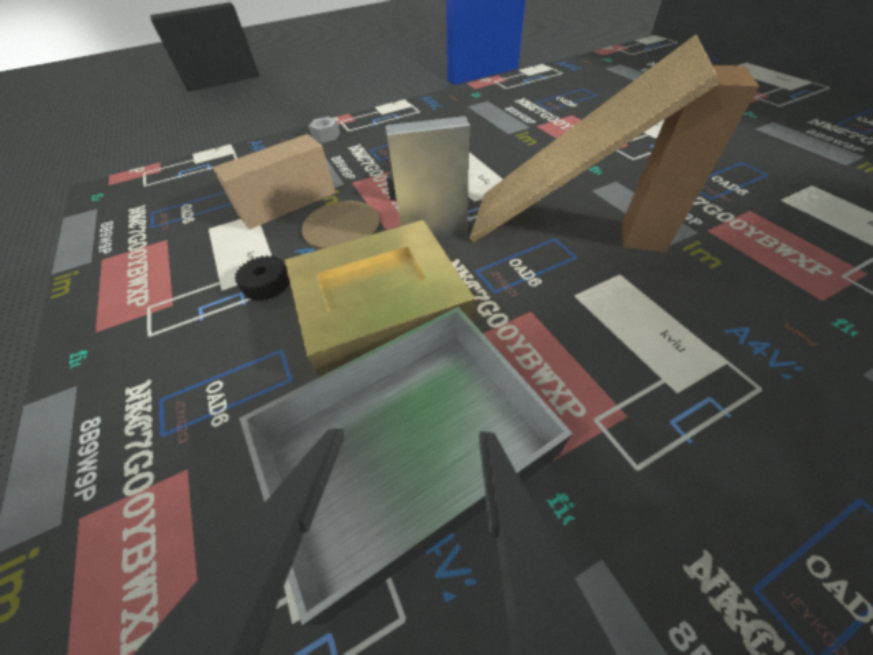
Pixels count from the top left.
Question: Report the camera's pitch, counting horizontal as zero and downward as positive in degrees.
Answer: 52 deg

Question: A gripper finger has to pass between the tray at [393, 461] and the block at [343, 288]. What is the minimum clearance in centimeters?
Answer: 0.5 cm

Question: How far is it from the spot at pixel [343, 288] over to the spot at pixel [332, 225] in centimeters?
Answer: 13.6 cm

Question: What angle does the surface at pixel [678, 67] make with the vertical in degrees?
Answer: 46 deg

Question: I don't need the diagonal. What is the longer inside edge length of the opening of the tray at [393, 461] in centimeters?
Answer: 17.1 cm

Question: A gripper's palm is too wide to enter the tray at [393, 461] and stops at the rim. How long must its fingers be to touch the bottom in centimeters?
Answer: 3.6 cm

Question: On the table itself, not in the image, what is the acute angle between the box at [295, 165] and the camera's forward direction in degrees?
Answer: 56 deg

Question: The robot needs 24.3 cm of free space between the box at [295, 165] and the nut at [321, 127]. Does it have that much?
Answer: no

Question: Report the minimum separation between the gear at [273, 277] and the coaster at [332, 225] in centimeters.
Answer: 4.5 cm

